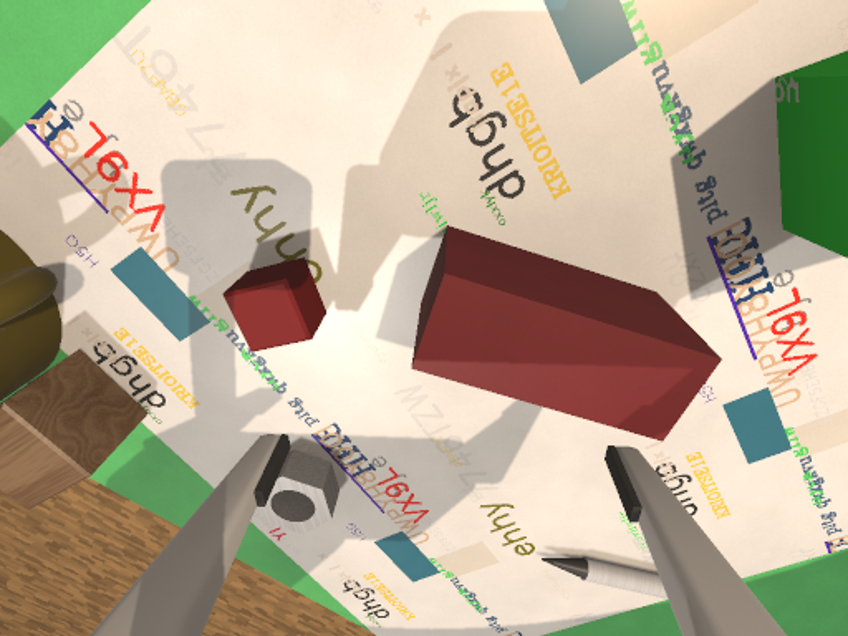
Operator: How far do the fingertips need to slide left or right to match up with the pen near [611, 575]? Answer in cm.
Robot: Right by 8.5 cm
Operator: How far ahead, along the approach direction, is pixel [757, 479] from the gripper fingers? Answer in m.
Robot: 0.049 m
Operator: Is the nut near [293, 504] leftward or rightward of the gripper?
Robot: Left
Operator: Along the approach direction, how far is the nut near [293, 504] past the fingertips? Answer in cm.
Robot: 4.2 cm
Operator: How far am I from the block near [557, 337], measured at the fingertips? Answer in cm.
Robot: 4.8 cm
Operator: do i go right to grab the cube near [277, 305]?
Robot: No
